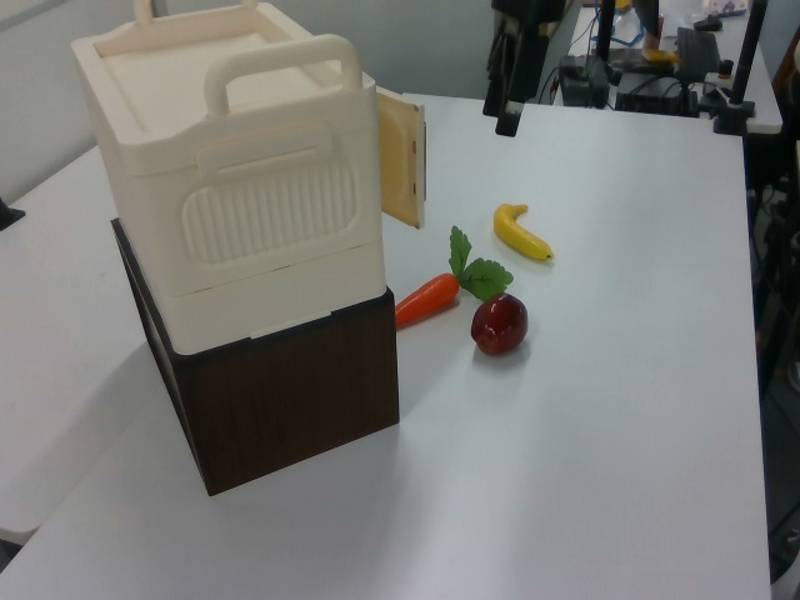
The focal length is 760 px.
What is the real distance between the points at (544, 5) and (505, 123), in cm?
11.9
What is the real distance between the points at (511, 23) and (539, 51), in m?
0.080
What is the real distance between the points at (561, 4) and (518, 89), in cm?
10.1
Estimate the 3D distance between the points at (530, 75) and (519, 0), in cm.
7.3
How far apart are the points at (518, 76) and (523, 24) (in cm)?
5.9
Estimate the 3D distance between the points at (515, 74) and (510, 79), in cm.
2.5
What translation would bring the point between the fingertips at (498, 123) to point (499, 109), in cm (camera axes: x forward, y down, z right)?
3.6, -2.4, 0.6
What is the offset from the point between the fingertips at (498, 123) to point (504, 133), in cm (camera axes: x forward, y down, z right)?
-4.4, 2.1, 0.1
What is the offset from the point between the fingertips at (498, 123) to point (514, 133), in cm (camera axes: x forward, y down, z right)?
-4.3, 2.1, 1.1
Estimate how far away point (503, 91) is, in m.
0.871
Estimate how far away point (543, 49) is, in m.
0.745
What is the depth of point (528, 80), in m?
0.779
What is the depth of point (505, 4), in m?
0.767
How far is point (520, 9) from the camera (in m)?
0.760
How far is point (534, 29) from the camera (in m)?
0.766
